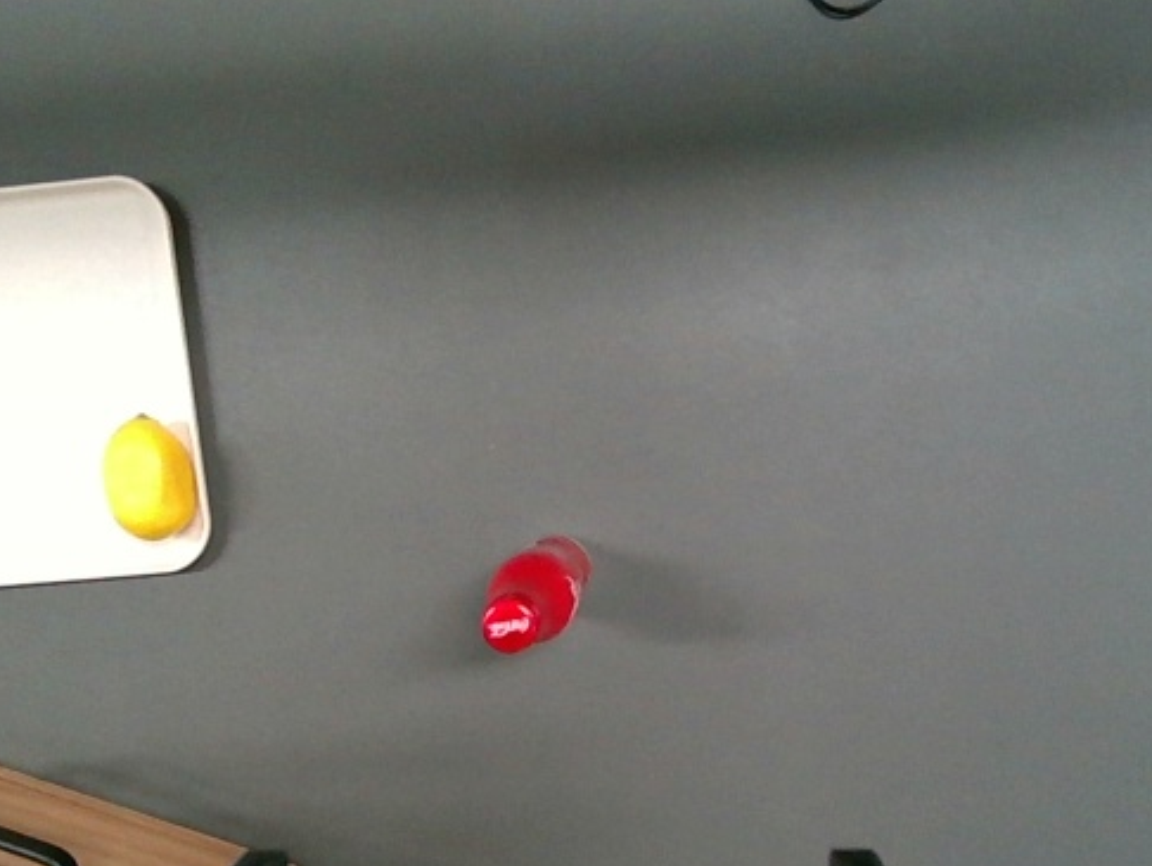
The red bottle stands nineteen centimetres high.
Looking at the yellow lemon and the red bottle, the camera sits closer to the red bottle.
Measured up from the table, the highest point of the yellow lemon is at five centimetres.
